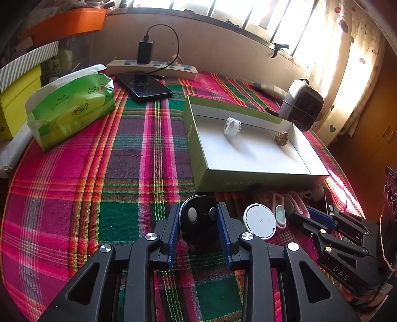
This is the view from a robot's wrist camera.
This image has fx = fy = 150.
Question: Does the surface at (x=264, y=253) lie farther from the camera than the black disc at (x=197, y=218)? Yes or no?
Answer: no

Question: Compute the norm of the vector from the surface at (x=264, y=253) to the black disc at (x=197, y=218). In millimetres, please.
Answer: 55 mm

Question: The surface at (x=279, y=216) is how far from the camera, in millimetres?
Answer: 133 mm

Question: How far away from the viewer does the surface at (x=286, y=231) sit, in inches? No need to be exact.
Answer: 6 in

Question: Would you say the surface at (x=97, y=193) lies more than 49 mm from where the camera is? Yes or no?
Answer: yes

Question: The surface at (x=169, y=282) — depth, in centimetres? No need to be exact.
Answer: 9 cm

